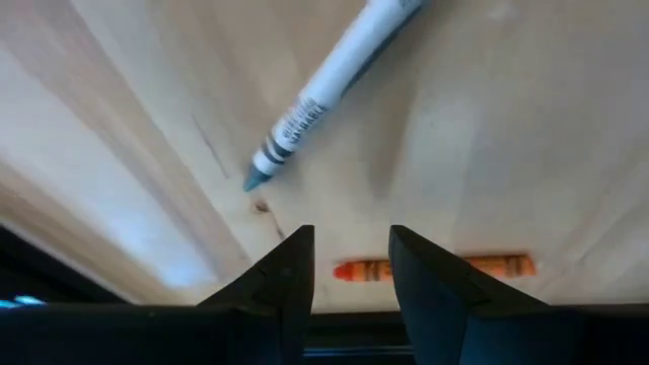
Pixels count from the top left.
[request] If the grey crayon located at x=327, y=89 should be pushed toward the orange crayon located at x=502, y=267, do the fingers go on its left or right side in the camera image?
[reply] left
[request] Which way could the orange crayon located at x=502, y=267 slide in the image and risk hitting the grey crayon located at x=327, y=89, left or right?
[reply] left
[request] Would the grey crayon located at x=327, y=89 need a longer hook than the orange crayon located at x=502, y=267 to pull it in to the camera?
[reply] no
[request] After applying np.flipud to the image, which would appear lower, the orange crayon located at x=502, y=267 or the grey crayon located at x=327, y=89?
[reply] the grey crayon
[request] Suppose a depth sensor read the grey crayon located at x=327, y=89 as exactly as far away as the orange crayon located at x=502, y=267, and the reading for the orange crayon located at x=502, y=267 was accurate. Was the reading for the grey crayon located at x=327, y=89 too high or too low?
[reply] too high
